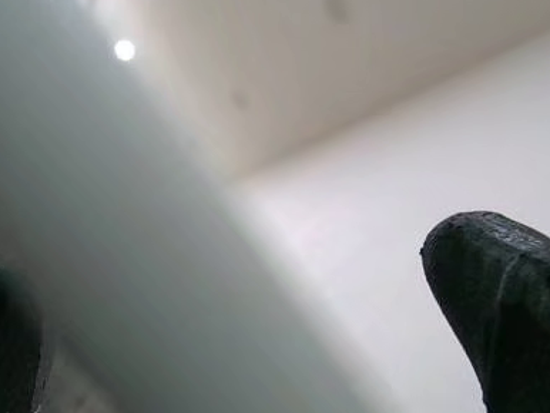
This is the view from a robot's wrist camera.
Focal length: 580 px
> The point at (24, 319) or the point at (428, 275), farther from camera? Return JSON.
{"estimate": "point at (428, 275)"}
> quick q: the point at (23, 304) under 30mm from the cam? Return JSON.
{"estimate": false}
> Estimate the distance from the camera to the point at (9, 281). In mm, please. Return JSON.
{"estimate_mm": 77}
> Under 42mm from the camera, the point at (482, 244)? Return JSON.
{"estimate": false}
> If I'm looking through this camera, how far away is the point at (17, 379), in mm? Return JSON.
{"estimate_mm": 80}
